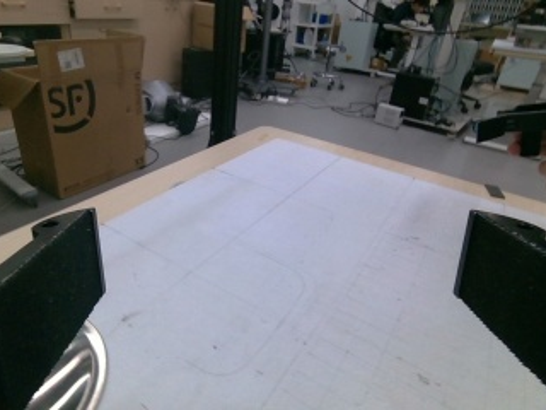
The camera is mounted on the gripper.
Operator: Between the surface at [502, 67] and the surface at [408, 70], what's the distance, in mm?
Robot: 846 millimetres
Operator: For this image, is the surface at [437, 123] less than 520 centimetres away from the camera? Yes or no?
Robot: yes
